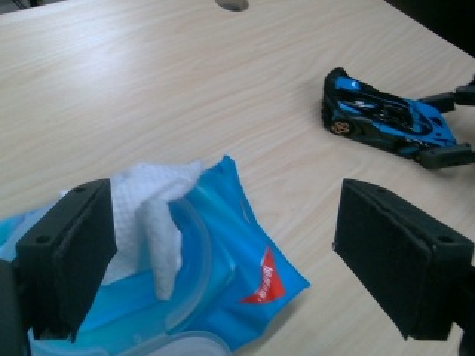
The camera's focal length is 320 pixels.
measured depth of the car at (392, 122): 31.9 centimeters
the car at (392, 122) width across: 5.7 centimeters
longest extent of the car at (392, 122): 12.9 centimeters
